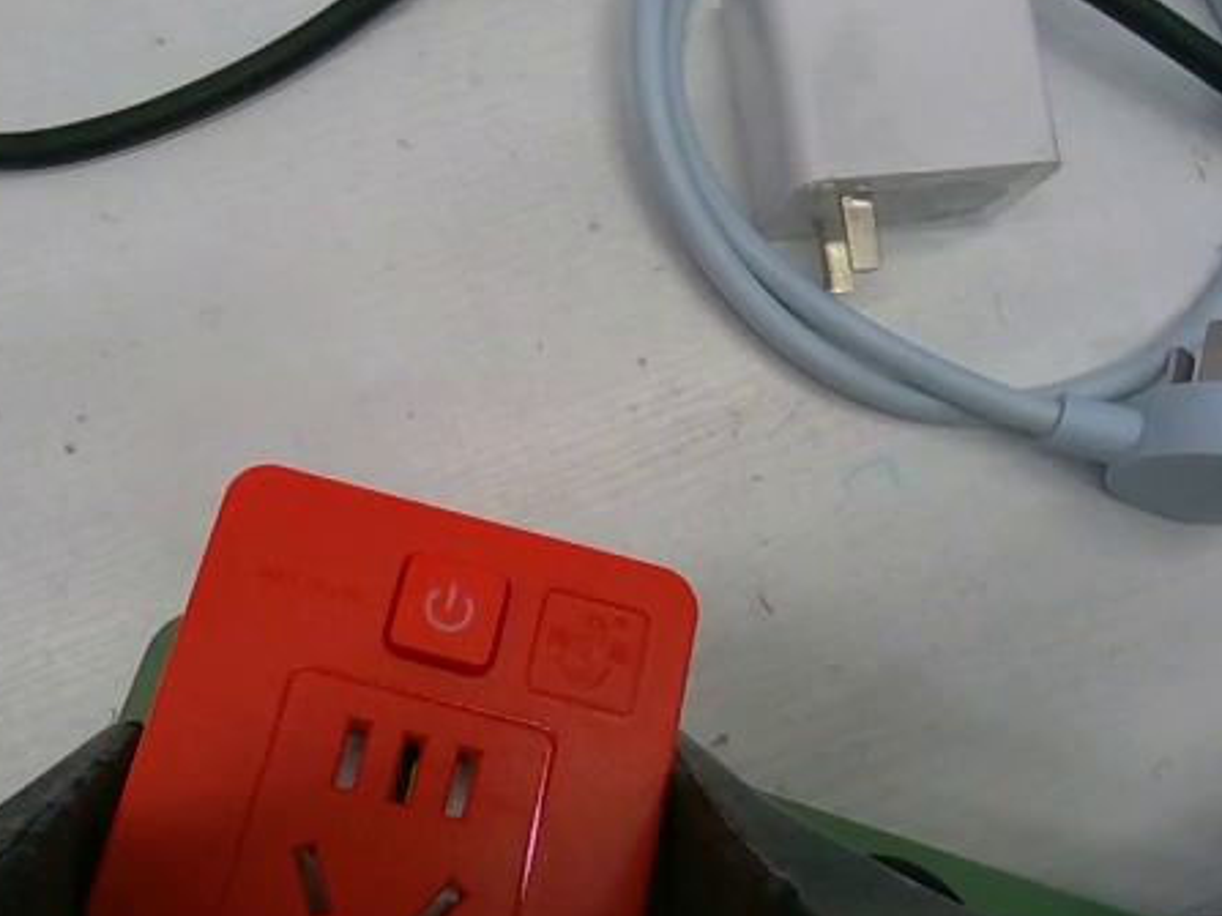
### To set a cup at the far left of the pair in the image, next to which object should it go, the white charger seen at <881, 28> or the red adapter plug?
the red adapter plug

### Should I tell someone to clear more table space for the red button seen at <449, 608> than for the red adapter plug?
no

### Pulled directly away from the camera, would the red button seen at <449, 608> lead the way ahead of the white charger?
no

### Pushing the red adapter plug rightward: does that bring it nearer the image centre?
yes

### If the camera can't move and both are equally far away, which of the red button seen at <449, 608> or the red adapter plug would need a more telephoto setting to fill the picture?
the red button

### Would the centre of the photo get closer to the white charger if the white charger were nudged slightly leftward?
yes

